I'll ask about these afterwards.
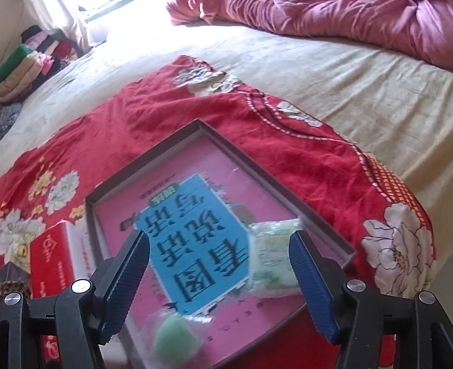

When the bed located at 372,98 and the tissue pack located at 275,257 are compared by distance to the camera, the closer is the tissue pack.
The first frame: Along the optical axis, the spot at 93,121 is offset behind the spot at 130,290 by 51 centimetres.
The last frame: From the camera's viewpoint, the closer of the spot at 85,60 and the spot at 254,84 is the spot at 254,84.
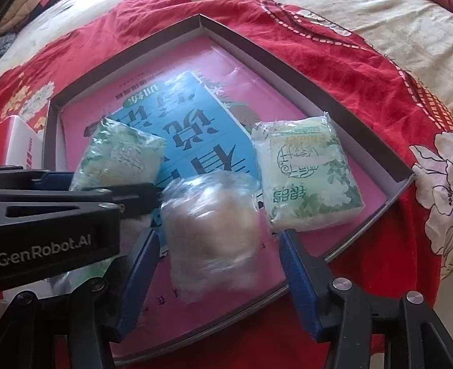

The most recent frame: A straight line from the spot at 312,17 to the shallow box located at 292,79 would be 15 centimetres long.
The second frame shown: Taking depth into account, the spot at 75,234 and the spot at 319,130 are 14 centimetres apart.
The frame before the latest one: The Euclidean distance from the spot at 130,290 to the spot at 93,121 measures 63 centimetres.
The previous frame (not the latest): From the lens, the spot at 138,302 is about 26 centimetres away.
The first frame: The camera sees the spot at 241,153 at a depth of 32 centimetres.
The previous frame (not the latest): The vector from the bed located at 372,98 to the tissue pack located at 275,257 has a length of 31 centimetres.
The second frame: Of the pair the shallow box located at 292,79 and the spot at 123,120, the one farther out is the spot at 123,120.
